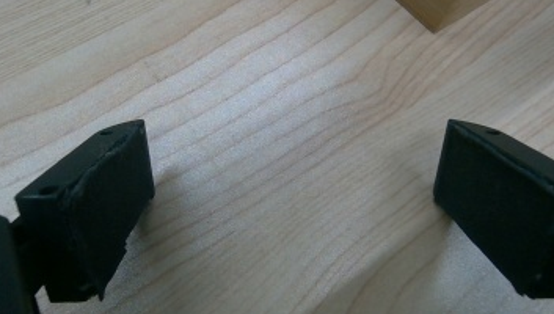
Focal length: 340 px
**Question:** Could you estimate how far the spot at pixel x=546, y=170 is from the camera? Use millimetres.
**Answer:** 66 mm

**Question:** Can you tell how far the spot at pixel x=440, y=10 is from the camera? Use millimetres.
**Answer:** 118 mm

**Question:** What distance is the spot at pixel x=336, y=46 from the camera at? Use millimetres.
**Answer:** 122 mm

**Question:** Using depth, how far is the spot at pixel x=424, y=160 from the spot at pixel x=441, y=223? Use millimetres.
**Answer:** 20 mm

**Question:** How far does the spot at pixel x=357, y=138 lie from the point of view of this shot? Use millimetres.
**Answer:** 109 mm

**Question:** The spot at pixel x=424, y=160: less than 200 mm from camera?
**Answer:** yes

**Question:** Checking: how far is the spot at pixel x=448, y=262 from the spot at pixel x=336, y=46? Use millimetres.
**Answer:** 79 mm

